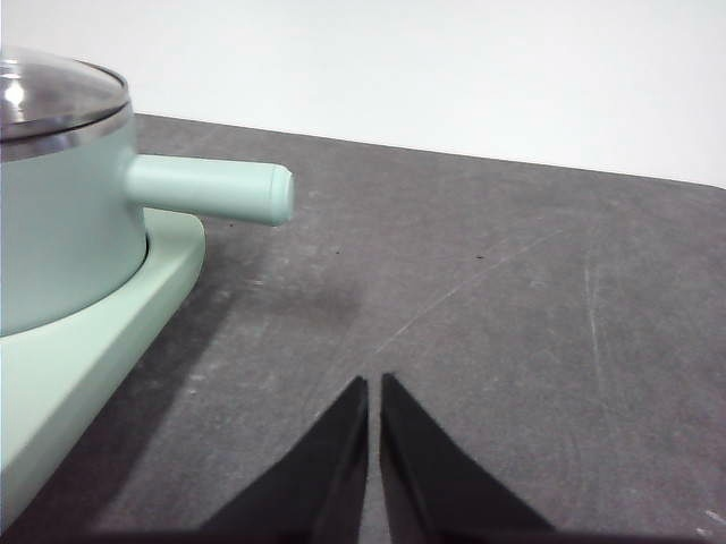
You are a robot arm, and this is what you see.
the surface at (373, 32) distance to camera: 650mm
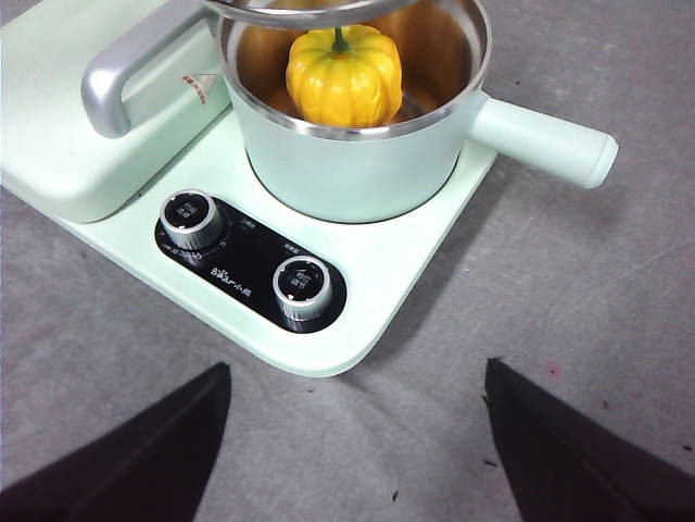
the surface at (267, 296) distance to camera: 292mm
